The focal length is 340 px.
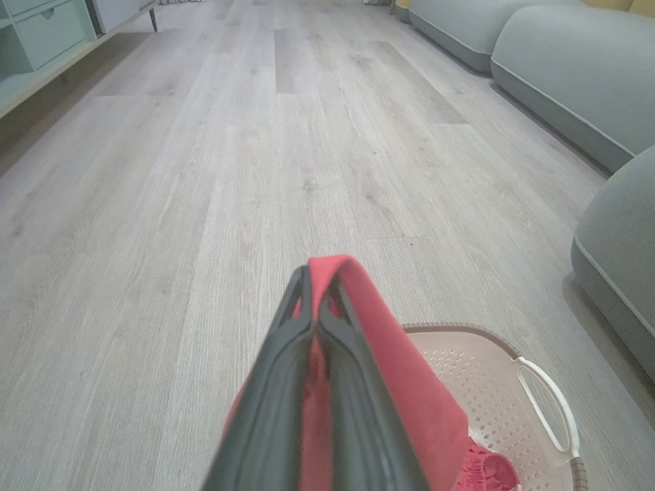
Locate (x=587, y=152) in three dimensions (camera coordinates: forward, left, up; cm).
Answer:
(108.6, -86.9, 31.2)

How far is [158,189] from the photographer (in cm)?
90.2

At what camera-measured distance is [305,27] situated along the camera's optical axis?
7.764 feet

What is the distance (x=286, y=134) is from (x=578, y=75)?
1.00 meters

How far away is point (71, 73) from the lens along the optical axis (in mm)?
1537

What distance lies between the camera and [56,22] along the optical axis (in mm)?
1069

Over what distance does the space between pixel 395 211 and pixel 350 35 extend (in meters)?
1.93

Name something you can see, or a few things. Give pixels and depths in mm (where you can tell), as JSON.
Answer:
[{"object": "basket", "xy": [491, 382], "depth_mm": 459}, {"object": "clothing", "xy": [396, 369]}]

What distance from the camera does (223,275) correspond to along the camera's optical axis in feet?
2.29

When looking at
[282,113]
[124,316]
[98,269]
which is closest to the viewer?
[124,316]

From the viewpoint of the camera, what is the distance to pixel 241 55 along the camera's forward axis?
70.62 inches

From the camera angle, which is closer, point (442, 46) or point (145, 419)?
point (145, 419)

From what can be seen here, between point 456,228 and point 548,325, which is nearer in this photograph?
point 548,325

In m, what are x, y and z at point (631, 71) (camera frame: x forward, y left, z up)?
(0.895, -0.866, 0.496)

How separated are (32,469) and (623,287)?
3.077 feet

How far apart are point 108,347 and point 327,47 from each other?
2.02m

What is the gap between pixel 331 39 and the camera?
2.13 m

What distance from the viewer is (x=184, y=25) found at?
7.465ft
